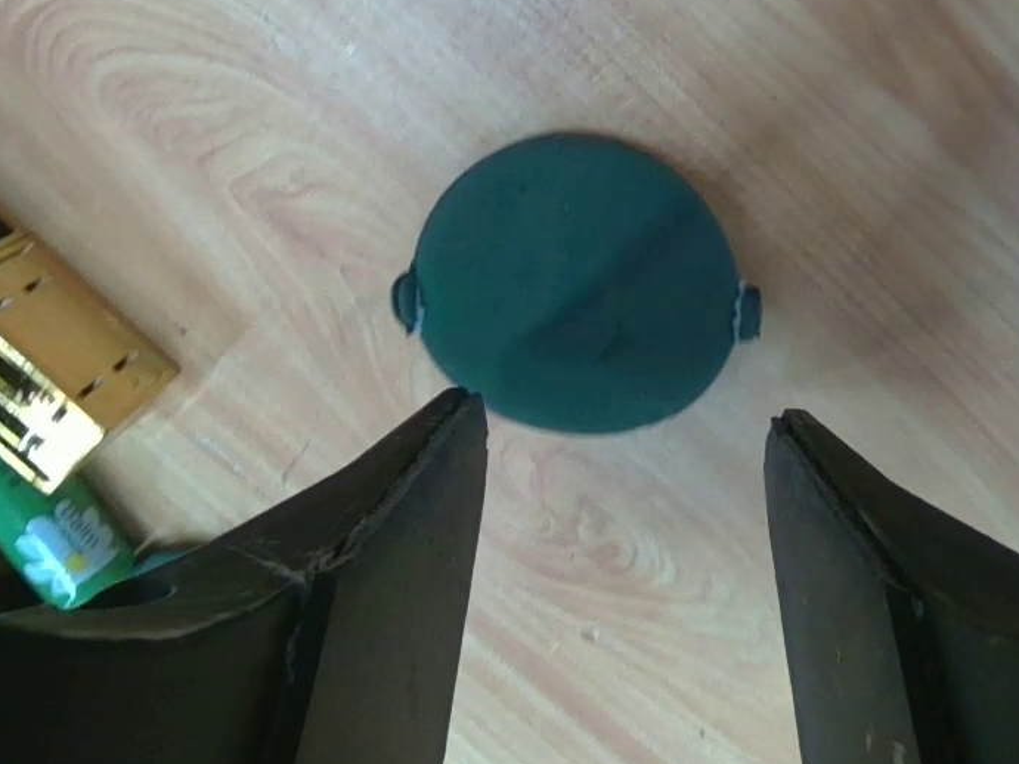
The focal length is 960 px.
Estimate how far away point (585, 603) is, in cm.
19.0
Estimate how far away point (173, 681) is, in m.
0.052
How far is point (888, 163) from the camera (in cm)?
14.1
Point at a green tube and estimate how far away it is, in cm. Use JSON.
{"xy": [53, 532], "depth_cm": 18.8}
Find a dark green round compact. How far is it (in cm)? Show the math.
Location: (579, 308)
Edge pixels: (463, 175), (690, 403)
Size in the image = sqrt((690 - 463)**2 + (403 - 175)**2) = 322 px
Real size ~ 5.2 cm
Depth = focal length * real size / size in the image = 960 * 5.2 / 322 = 15.5 cm
